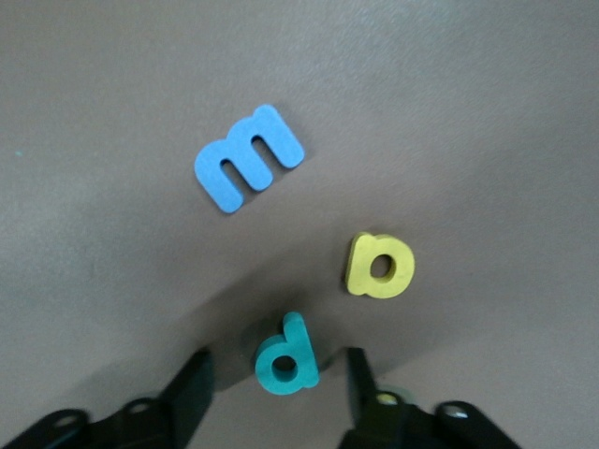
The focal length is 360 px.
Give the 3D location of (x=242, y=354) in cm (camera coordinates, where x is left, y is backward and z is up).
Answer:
(2.4, -14.9, -5.2)

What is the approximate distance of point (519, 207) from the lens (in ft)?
0.473

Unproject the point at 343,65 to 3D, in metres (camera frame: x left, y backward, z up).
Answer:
(-0.014, -0.128, 0.058)

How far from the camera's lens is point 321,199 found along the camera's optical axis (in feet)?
0.452

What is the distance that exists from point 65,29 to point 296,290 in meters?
0.121

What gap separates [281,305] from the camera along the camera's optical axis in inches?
5.73

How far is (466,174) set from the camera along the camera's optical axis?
0.459ft

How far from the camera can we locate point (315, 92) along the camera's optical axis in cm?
12.9

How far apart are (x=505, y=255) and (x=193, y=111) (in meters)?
0.135

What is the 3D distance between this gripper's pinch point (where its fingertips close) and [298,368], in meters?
0.022

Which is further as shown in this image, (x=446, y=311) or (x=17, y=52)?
(x=446, y=311)

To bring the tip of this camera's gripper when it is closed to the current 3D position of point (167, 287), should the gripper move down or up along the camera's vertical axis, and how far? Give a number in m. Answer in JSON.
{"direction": "up", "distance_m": 0.039}

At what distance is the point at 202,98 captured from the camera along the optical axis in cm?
12.7

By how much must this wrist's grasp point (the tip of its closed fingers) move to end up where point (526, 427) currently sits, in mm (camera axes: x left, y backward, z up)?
(-114, -2, -30)

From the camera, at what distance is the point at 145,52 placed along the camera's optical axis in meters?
0.123

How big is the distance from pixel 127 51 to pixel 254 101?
1.78 inches

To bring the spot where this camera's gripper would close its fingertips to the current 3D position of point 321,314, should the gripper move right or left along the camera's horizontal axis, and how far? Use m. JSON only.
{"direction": "right", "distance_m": 0.018}

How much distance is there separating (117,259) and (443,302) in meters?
0.131

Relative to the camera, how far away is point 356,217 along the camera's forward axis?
0.140 meters

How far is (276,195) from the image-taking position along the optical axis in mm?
136

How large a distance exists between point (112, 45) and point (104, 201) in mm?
54

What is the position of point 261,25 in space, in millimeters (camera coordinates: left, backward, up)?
(14, -124, 70)

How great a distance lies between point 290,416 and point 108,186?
119 millimetres

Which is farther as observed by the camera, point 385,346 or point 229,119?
point 385,346
